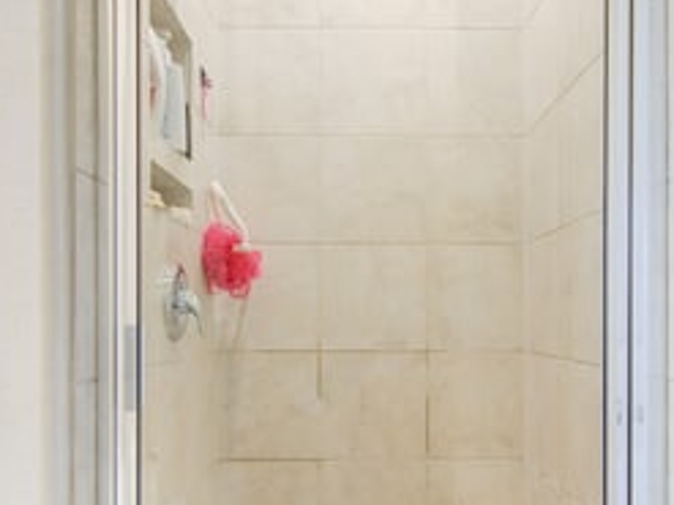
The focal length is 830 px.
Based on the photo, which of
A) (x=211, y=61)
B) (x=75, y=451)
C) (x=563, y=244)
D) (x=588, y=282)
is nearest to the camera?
(x=75, y=451)

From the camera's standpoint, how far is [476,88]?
2.46 metres

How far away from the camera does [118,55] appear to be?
1.34 meters

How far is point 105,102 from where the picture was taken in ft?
4.29

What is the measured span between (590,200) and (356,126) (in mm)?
1013

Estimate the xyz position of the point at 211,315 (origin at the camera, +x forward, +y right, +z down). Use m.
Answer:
(2.17, -0.33, 0.17)

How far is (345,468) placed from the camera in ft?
7.86

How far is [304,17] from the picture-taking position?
8.13ft

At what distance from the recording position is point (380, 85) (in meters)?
2.47

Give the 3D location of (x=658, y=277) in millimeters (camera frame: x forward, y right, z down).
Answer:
(1263, 496, 40)

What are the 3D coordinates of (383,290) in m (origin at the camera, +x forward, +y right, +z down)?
(2.44, 0.14, 0.12)

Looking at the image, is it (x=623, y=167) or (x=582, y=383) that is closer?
(x=623, y=167)

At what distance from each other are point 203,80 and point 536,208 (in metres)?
0.95

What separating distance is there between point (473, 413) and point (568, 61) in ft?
3.47

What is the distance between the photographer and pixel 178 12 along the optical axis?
1.94 m

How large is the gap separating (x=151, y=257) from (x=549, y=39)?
3.83 feet

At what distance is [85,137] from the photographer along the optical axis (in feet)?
4.16

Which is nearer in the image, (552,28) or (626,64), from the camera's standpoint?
(626,64)

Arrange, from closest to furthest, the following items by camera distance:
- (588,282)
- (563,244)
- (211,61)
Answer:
(588,282) → (563,244) → (211,61)

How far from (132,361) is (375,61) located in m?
1.42

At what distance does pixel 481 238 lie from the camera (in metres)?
2.43

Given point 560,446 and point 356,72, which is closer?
point 560,446

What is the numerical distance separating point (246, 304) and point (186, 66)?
2.34 feet
